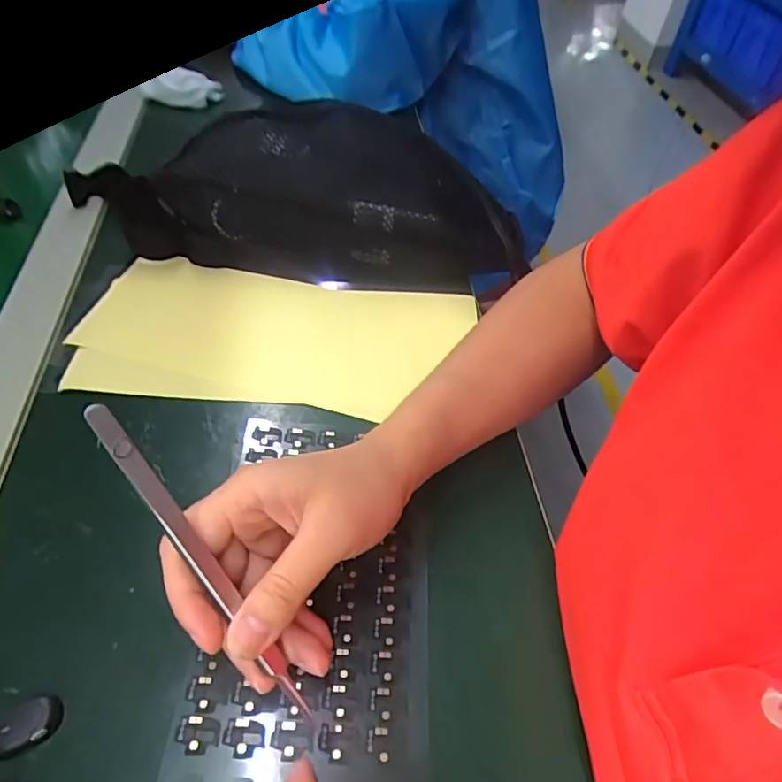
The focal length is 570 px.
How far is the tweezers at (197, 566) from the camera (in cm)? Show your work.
Edges: (89, 405), (310, 717)
Actual size parallel to the image plane ≈ 15.7 cm
Apparent size = √((310 − 89)² + (717 − 405)²) = 382 px
Depth = focal length × actual size ÷ apparent size = 570 × 15.7 ÷ 382 = 23.4 cm
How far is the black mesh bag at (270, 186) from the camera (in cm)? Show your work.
Edges: (65, 171), (513, 215)
Actual size parallel to the image plane ≈ 35.5 cm
Apparent size = √((513 − 65)² + (215 − 171)²) = 450 px
Depth = focal length × actual size ÷ apparent size = 570 × 35.5 ÷ 450 = 45.0 cm
